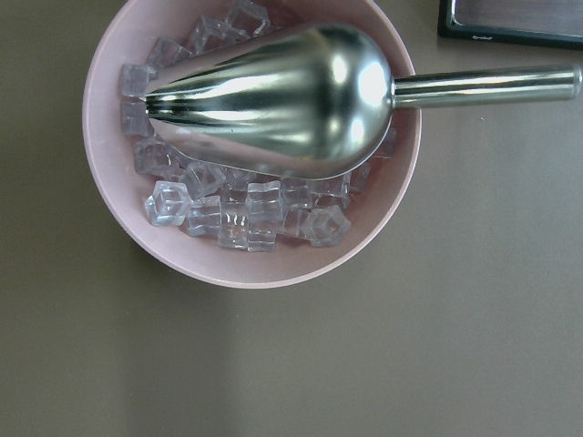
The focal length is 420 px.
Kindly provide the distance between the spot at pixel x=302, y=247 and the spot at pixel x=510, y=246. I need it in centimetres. Just about 18.8 centimetres.
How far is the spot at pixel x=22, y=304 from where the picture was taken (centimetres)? Maybe 34.7 centimetres.
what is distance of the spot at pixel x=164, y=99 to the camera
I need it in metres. It's roughly 0.257 metres from the lens.
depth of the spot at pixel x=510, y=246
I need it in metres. 0.359 metres or so.
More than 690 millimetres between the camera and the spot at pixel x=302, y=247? No.
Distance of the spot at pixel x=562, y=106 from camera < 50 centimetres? Yes.
